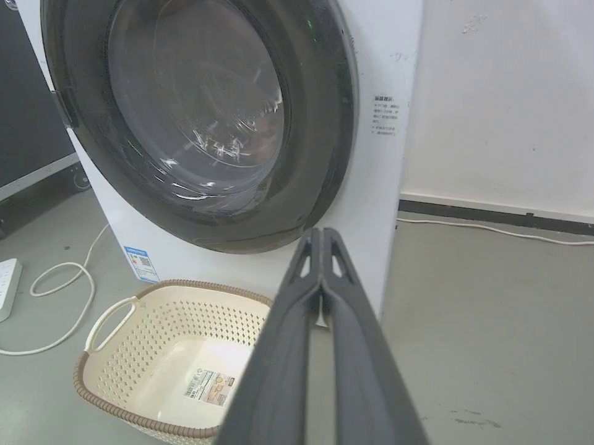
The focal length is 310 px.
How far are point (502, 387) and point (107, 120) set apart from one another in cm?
84.2

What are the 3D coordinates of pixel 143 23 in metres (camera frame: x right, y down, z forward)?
(-0.219, -0.283, 0.429)

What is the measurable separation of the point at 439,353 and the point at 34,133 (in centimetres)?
140.8

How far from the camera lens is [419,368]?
0.580m

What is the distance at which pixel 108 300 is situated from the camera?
0.779 m

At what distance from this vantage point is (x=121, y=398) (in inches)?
21.15

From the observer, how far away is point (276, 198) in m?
0.444

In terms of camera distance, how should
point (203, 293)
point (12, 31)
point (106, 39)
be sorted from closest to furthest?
1. point (106, 39)
2. point (203, 293)
3. point (12, 31)

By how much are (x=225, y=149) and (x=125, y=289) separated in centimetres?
52.8

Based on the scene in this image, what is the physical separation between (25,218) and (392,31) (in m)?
1.442

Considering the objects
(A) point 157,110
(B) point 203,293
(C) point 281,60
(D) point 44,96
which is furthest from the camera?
(D) point 44,96

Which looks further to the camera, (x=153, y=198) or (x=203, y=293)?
(x=203, y=293)

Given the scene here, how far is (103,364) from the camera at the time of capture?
51.3cm

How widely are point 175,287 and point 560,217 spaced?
41.57 inches

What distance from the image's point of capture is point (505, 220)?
90.3cm

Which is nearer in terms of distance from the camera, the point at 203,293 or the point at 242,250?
the point at 242,250

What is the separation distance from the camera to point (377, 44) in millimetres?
319

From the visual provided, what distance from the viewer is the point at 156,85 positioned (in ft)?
1.612

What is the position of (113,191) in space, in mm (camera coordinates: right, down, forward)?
(-370, -62, 624)

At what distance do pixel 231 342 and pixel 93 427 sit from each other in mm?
269

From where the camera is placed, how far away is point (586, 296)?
0.673 meters

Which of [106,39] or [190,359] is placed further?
[190,359]

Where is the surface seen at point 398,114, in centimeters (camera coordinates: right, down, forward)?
(12.0, -12.9, 35.0)
